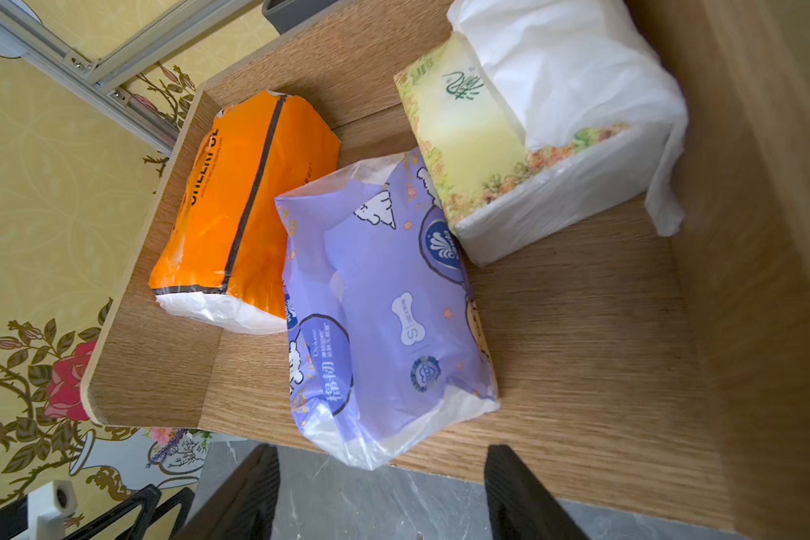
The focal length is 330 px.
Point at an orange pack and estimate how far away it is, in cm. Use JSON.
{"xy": [248, 208], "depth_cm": 19.4}
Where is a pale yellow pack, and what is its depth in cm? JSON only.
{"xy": [469, 134], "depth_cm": 15.6}
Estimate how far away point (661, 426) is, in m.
0.131
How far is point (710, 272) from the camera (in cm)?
11.3
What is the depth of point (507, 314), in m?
0.174
